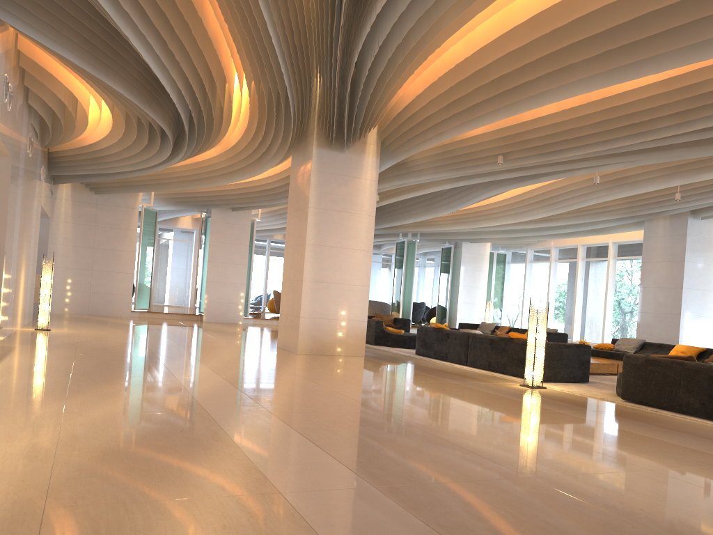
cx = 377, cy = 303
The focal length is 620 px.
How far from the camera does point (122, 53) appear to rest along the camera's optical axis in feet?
25.6

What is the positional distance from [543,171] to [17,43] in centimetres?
824

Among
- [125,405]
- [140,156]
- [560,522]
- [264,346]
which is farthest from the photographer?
[140,156]

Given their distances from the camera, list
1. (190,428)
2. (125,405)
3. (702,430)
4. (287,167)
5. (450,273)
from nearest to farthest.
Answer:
(190,428)
(125,405)
(702,430)
(287,167)
(450,273)

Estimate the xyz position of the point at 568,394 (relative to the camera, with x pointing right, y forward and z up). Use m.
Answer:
(2.39, 7.74, -1.15)

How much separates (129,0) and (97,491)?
5.11 m

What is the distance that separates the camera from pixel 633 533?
9.14ft

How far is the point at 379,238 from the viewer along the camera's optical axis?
81.6ft

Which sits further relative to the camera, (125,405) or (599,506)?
(125,405)

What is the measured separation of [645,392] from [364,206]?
575cm

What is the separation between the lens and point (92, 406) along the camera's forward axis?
4.70 meters

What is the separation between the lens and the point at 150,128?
12.7 metres

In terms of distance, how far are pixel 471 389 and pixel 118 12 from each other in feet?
18.2

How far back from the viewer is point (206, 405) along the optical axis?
5122 millimetres

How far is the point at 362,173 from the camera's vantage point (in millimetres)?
10853

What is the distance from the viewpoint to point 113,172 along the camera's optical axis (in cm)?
1417

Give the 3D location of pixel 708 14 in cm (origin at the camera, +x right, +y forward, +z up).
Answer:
(287, 536, 251)

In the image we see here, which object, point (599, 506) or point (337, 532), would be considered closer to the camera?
point (337, 532)

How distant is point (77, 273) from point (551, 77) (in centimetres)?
1526

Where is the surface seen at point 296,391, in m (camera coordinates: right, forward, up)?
(-0.82, 6.28, -0.89)

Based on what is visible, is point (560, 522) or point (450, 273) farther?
point (450, 273)

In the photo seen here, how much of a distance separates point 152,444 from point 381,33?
4.66 m

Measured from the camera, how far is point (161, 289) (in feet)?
84.9
